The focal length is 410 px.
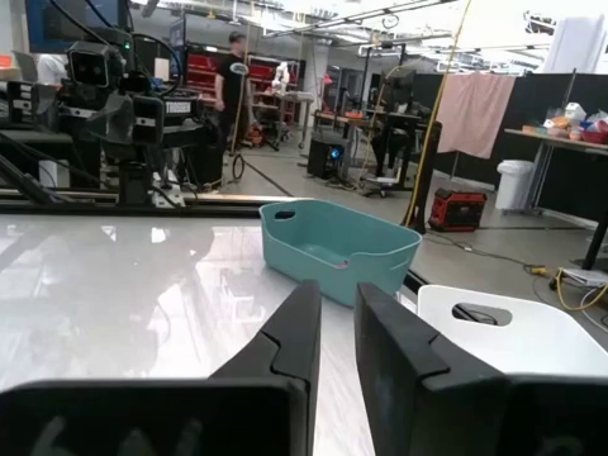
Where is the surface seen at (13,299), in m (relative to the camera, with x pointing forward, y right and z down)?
(0.434, -0.317, 0.078)

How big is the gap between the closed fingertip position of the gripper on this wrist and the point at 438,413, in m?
0.055

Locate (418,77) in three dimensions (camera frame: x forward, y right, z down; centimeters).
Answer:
(408.5, 114.5, -150.2)

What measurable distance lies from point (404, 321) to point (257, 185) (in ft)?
10.323

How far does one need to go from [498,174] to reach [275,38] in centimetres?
286.1

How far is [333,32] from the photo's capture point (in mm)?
4739

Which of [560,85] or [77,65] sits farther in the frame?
[560,85]

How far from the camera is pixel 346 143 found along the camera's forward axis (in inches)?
156.69

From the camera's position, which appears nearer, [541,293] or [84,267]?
[84,267]

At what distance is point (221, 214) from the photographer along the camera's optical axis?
31.35 inches

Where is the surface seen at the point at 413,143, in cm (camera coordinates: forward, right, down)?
(381.7, 102.1, -78.6)

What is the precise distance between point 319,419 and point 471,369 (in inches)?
12.73

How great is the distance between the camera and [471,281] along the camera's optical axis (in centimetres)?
225.7

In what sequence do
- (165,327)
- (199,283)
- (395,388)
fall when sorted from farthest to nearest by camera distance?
(199,283)
(165,327)
(395,388)

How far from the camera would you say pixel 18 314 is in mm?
411

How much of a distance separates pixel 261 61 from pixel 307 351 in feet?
16.349

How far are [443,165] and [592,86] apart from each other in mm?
1348

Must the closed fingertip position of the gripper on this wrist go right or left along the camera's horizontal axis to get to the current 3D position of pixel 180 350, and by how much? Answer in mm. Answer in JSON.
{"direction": "left", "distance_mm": 133}

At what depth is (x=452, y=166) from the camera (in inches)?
161.77

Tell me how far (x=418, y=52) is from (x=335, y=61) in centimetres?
96.9

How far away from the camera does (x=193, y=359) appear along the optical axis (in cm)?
39.7

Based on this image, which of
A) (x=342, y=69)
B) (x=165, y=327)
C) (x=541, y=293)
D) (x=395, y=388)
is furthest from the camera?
(x=342, y=69)

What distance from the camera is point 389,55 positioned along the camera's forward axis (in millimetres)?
4772

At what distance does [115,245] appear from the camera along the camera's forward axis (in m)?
0.606

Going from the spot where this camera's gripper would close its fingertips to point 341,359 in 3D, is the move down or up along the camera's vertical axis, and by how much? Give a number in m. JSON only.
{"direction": "down", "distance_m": 0.121}

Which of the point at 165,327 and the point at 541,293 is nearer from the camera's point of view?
the point at 165,327

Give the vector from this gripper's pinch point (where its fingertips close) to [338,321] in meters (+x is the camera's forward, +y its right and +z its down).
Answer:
(0.396, 0.034, 0.096)
